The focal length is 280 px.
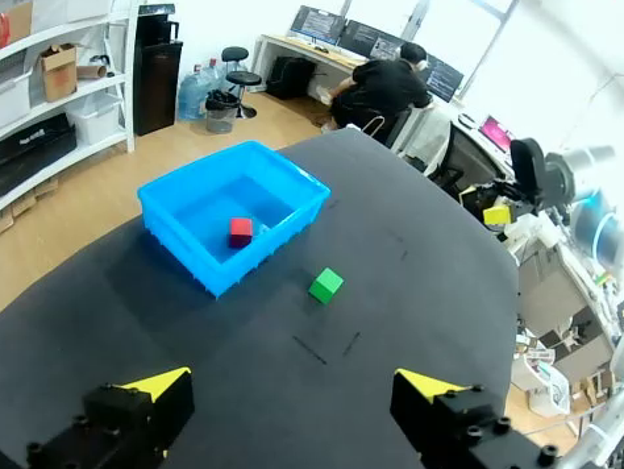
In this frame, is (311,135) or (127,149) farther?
(311,135)

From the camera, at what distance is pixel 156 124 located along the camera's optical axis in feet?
5.513

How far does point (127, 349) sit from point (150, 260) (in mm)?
126

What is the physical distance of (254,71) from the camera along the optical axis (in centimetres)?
242.2

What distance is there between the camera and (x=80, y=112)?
1.091 meters

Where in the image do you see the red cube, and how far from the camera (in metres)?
(241, 229), 0.357 metres

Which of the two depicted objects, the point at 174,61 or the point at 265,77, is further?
the point at 265,77

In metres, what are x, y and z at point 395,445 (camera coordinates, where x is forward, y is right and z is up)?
(0.253, 0.109, -0.250)

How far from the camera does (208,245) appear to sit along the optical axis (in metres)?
0.359

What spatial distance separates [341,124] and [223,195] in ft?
5.651

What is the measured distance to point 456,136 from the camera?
1.335m

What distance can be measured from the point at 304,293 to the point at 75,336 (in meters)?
0.301

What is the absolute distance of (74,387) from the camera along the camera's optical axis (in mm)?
174

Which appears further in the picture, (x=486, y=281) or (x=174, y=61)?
(x=174, y=61)

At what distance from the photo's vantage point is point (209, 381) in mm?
245

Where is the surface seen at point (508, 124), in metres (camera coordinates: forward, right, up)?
(2.129, 1.991, 1.186)

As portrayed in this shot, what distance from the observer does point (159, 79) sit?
4.763ft

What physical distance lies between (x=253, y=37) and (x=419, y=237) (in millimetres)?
2521
